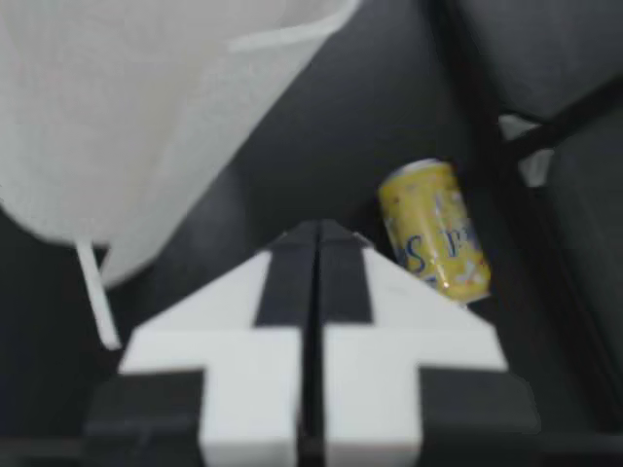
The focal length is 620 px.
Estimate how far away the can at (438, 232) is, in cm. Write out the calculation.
Real size: about 6.4 cm
Edge pixels: (394, 250), (470, 221)
Apparent size = sqrt((470 - 394)^2 + (250 - 221)^2) = 81 px
Depth = focal length * real size / apparent size = 620 * 6.4 / 81 = 49.0 cm
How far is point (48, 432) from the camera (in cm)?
37.5
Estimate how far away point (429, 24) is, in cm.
64.1
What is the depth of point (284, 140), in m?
0.522
